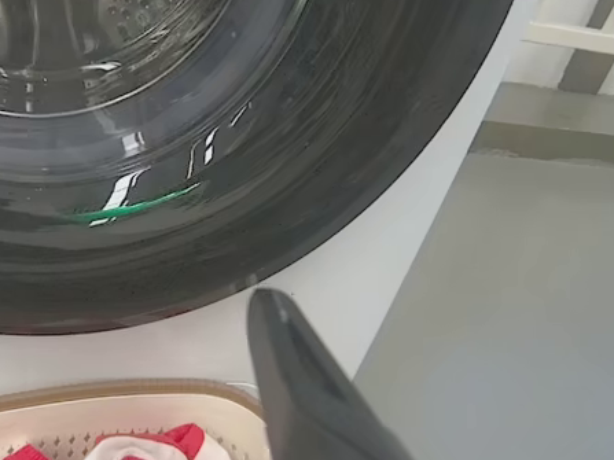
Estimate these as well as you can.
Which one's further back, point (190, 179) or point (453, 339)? Point (453, 339)
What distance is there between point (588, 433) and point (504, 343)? 150 mm
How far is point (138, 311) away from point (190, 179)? 95 mm
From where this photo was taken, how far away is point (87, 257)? 418 mm
